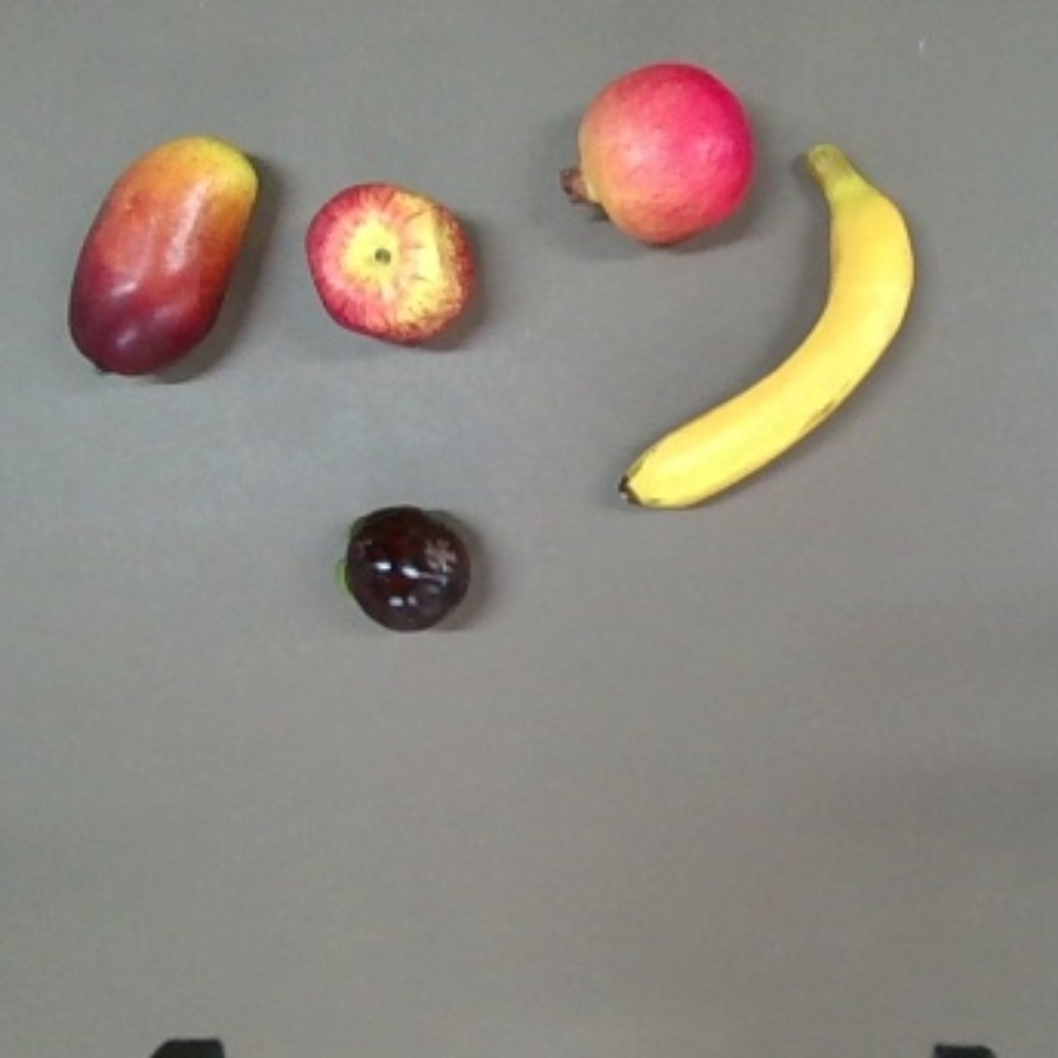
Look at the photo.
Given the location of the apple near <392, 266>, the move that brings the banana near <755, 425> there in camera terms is 0.164 m left, 0.067 m up and 0.027 m back.
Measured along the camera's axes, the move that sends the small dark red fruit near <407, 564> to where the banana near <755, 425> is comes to 0.164 m right, 0.064 m up and 0.006 m back.
